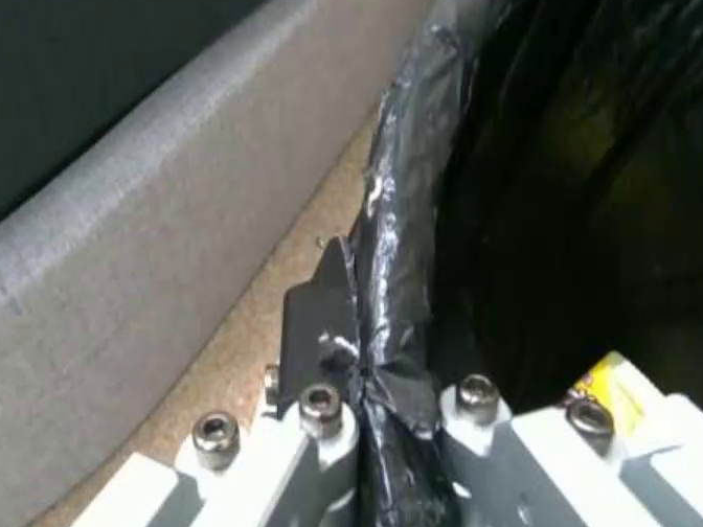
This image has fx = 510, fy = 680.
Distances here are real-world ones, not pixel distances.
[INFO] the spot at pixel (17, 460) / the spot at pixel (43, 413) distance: 4 centimetres
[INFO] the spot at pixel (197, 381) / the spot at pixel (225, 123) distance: 18 centimetres
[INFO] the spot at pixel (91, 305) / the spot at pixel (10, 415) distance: 8 centimetres
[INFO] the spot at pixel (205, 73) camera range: 36 centimetres
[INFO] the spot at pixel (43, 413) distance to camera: 33 centimetres
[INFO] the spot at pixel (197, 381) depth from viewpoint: 45 centimetres
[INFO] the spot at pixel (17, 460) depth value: 34 centimetres
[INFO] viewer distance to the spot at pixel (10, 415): 31 centimetres
